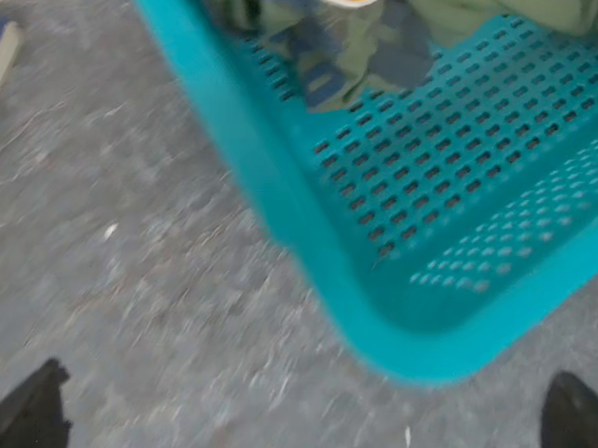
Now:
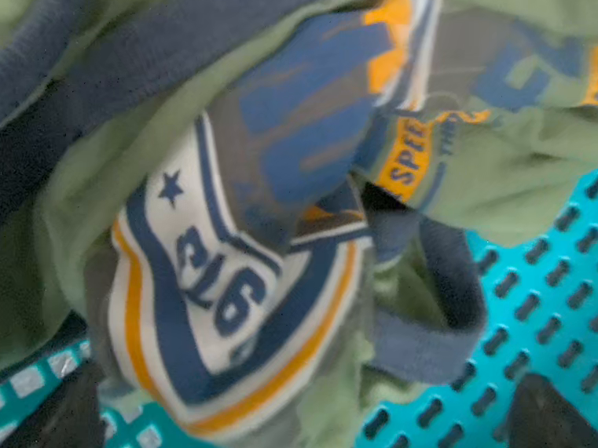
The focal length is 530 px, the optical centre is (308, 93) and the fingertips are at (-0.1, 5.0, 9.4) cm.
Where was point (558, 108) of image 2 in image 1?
out of view
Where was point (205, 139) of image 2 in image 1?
out of view
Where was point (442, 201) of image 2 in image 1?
out of view
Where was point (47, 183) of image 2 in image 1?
out of view
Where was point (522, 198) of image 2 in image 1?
[460, 7]
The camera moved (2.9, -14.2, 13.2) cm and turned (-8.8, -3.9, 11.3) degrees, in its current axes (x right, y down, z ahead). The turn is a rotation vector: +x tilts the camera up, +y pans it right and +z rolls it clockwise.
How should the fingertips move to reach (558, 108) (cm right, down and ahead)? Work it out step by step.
Match in image 1: out of view, so can't triangulate
Depth ≈ 15.7 cm
Right of the camera = (x − centre x) × depth / focal length = (558 − 308) × 15.7 / 530 = 7.4 cm
Down from the camera = (y − centre y) × depth / focal length = (108 − 93) × 15.7 / 530 = 0.4 cm
From the fingertips = (right, down, depth) − fingertips = (7.4, 0.4, 15.7) − (-0.1, 5.0, 9.4) = (7.5, -4.6, 6.3) cm
Would closing now pinch that exact spot? no
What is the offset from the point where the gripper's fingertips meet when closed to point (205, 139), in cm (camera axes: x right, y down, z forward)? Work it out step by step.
Match in image 1: out of view, so can't triangulate
Depth ≈ 10.5 cm
Right of the camera = (x − centre x) × depth / focal length = (205 − 308) × 10.5 / 530 = -2.0 cm
Down from the camera = (y − centre y) × depth / focal length = (139 − 93) × 10.5 / 530 = 0.9 cm
From the fingertips = (right, down, depth) − fingertips = (-2.0, 0.9, 10.5) − (-0.1, 5.0, 9.4) = (-1.9, -4.1, 1.1) cm
Would closing now pinch that exact spot? no
